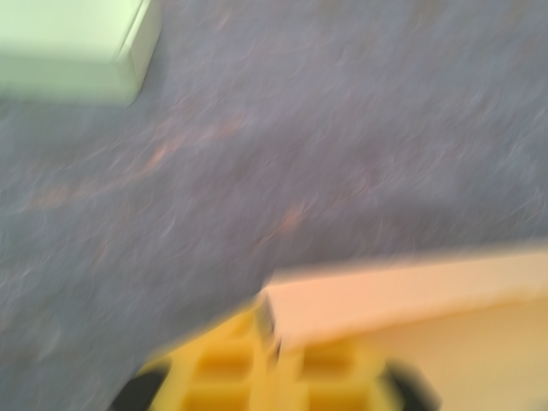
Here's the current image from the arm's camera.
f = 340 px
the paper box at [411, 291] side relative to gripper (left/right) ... Right.
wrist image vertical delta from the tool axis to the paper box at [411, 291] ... 1.3 cm up.
